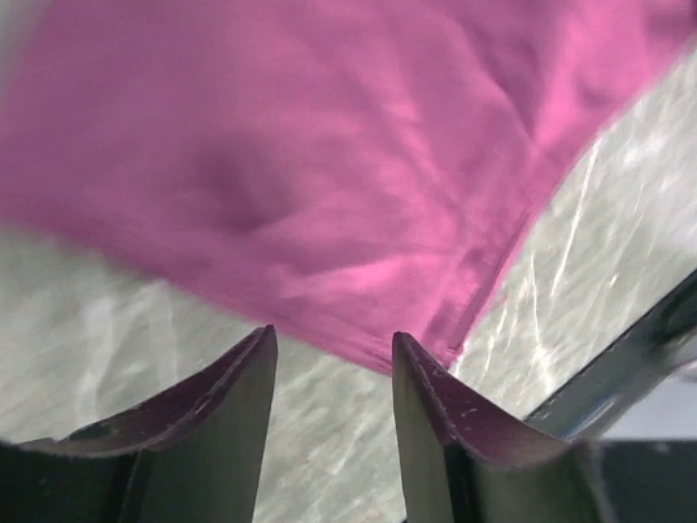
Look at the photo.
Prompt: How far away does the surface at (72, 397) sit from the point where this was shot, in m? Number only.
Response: 0.174

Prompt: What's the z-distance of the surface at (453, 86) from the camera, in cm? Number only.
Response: 22.4

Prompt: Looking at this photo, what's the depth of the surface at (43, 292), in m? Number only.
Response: 0.157

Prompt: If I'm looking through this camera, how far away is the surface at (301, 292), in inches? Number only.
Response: 8.5

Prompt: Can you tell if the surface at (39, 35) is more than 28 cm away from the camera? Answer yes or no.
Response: No.

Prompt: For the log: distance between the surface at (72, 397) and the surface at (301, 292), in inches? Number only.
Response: 3.7

